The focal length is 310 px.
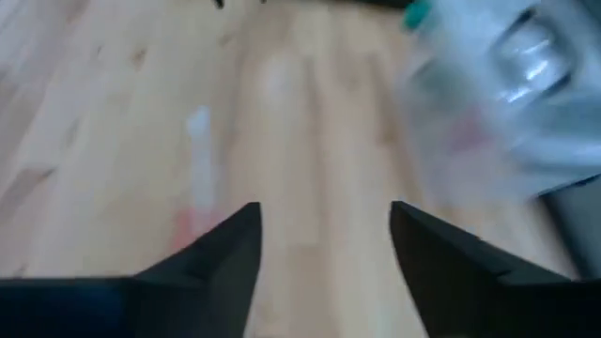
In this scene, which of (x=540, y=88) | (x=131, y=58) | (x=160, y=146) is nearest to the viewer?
(x=540, y=88)

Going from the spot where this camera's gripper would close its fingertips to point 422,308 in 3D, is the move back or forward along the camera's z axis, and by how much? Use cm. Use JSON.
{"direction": "back", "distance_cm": 2.4}

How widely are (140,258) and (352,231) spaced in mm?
208

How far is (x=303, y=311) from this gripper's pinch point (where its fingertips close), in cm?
19.8

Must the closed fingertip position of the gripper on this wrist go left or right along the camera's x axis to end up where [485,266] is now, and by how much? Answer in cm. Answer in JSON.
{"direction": "right", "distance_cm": 2.8}

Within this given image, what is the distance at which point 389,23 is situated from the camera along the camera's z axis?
553mm

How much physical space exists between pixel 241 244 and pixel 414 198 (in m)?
0.330

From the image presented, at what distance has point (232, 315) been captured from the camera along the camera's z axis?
0.072 meters

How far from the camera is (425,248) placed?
3.21 inches

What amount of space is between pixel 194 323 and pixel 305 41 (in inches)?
19.08

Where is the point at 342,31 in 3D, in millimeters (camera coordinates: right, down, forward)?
(73, -231, 512)

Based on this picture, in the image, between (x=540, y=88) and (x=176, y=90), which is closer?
(x=540, y=88)

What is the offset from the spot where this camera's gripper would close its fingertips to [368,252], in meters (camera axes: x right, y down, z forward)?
(0.061, 0.070, 0.206)

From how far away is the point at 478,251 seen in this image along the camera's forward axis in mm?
69

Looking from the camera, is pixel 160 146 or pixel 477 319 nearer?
pixel 477 319

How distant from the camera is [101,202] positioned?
29.3 cm

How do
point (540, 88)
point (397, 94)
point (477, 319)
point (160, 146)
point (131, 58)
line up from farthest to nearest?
point (397, 94) > point (131, 58) > point (160, 146) > point (540, 88) > point (477, 319)

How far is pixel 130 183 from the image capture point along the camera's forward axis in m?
0.309

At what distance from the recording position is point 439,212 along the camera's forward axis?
367 mm

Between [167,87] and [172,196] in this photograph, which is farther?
[167,87]

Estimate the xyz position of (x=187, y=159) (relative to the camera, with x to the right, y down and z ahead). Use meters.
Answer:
(-0.125, -0.009, 0.336)

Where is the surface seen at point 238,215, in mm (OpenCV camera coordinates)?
(-18, 15, 92)

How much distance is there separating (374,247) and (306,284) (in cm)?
8.4

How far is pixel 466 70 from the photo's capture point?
0.283 m

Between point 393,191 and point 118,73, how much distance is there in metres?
0.370

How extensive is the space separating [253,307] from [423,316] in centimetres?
21.4

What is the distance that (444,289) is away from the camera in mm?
74
